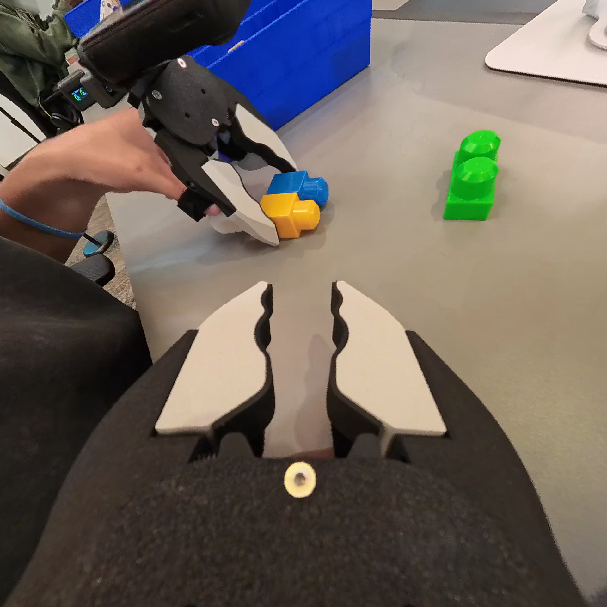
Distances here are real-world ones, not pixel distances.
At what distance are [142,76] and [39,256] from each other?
0.181 m

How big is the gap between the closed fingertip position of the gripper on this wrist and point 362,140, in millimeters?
257

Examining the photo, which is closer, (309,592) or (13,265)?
(309,592)

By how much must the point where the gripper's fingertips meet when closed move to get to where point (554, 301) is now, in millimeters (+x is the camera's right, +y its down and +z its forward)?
(164, 8, 22)

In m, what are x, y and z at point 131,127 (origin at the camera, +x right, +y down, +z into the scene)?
(-0.142, -0.145, 0.210)

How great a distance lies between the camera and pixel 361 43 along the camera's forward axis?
0.355m

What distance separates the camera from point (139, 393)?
70 mm

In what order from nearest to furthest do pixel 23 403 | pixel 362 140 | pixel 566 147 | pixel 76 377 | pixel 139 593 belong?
pixel 139 593, pixel 23 403, pixel 76 377, pixel 566 147, pixel 362 140

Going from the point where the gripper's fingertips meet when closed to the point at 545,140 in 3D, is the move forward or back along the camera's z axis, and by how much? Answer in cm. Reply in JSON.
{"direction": "forward", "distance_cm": 8.2}

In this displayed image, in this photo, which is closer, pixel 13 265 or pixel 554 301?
pixel 554 301

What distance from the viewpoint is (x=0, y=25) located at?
1167mm

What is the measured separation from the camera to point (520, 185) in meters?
0.212

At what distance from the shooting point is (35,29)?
124.8 centimetres

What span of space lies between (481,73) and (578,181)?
0.644 feet

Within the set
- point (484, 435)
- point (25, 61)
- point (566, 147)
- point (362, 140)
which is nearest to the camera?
point (484, 435)

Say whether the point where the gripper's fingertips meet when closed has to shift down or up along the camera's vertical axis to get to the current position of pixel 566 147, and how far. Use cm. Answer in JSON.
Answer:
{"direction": "up", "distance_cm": 12.3}

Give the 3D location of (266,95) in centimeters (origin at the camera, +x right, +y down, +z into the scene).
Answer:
(-5.0, -27.5, 33.8)

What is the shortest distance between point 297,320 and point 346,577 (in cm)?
18.2

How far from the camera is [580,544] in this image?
11.6 cm

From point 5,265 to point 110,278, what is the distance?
0.203 meters

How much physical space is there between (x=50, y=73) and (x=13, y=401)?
221.5cm

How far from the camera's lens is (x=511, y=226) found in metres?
0.198

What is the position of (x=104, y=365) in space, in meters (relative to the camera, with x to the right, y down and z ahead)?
(-0.171, 0.053, 0.219)

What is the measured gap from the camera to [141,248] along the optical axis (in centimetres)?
34.4

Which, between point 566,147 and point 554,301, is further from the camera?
point 566,147

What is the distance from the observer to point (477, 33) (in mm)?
335

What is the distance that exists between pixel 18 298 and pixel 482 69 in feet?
1.707
